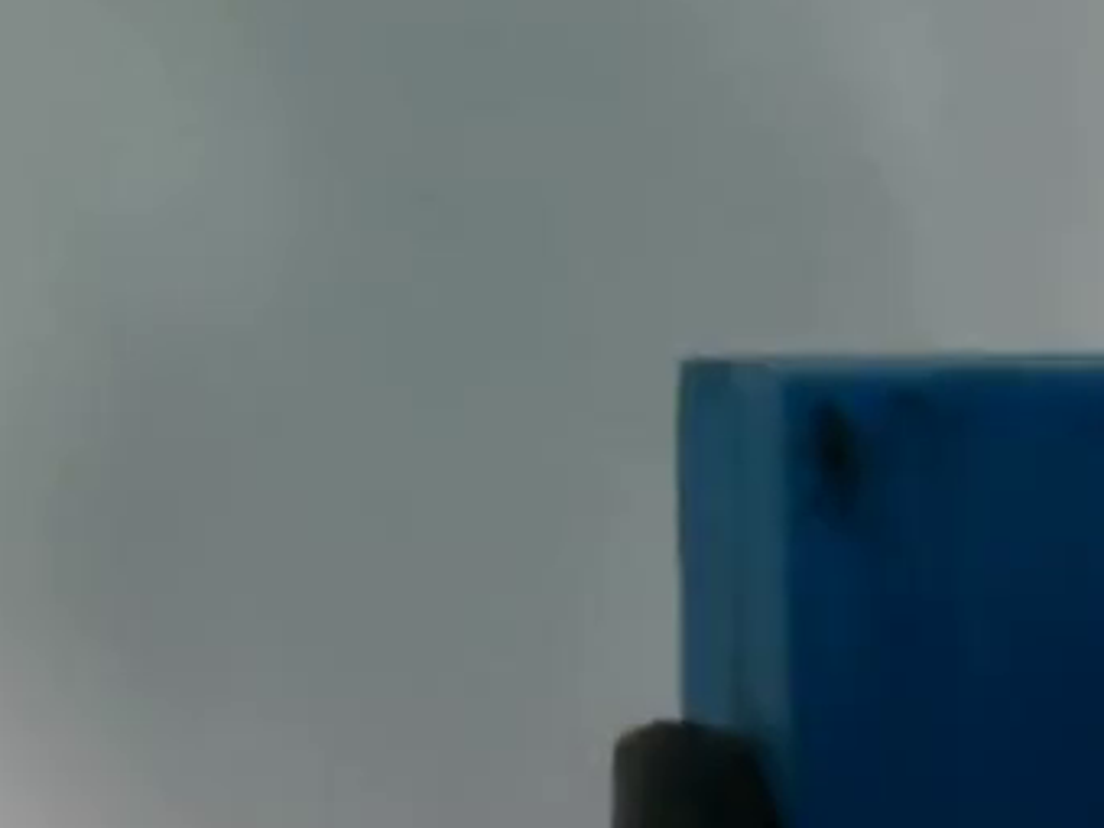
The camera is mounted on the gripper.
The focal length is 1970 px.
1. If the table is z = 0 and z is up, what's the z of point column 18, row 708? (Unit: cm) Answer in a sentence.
It's 0.0cm up.
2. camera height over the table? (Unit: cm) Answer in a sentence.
The camera is at 23.3cm.
